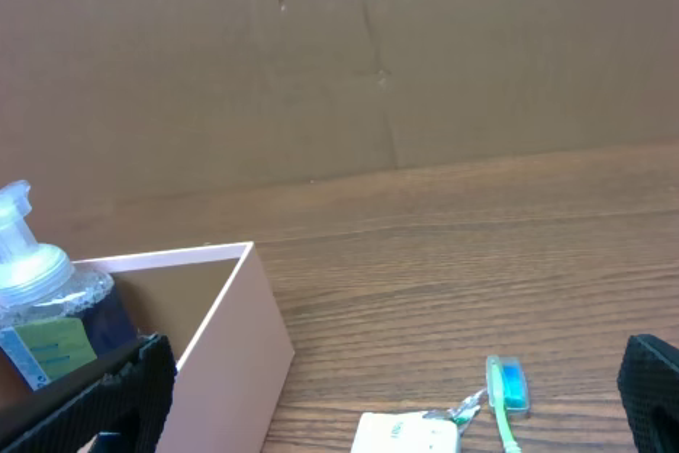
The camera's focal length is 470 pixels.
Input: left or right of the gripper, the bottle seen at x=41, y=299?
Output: left
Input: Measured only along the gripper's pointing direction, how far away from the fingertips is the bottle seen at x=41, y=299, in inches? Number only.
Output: 6.5
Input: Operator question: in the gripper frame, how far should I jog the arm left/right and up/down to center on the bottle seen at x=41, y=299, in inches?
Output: 8.7 left, then 4.5 down
